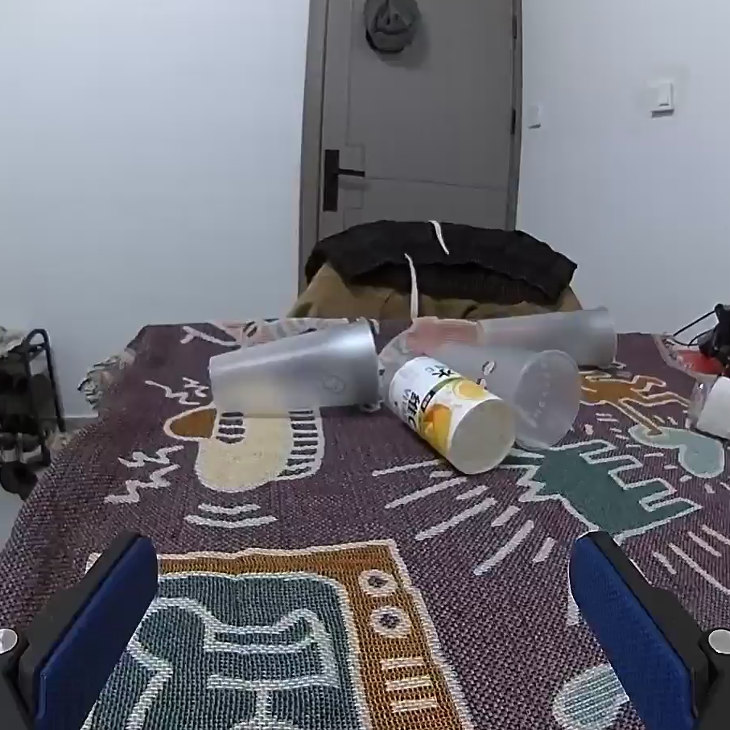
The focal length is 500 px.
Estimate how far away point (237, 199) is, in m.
1.689
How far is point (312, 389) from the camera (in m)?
0.452
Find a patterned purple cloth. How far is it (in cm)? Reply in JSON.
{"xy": [496, 729], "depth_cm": 16.9}
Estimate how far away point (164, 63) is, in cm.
143.2
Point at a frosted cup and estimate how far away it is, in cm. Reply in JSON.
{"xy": [331, 365], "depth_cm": 44.4}
